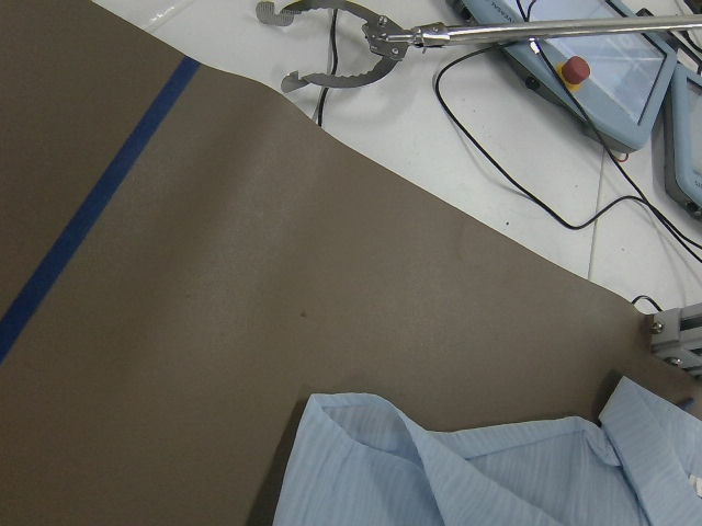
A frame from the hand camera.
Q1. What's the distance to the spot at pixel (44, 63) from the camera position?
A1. roughly 26.9 centimetres

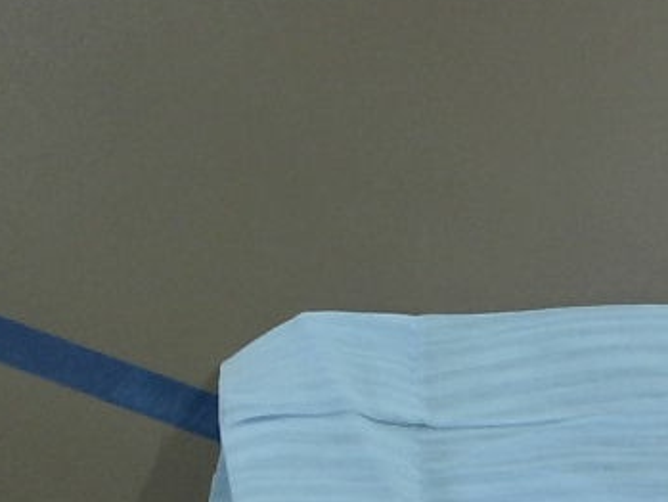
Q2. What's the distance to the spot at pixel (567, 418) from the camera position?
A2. roughly 20.7 centimetres

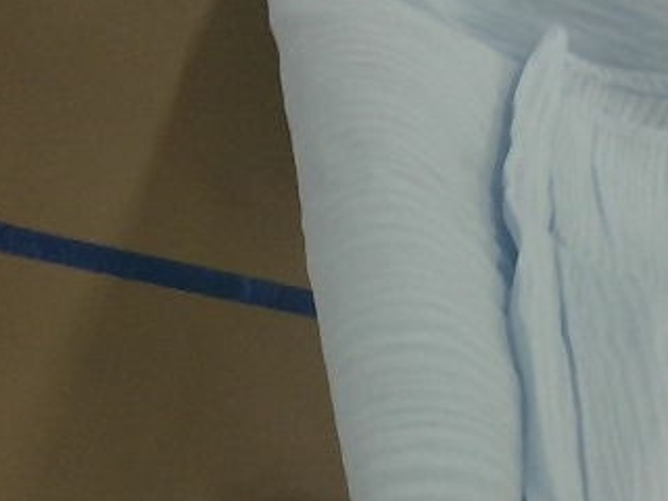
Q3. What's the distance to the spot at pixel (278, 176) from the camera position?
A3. roughly 35.2 centimetres

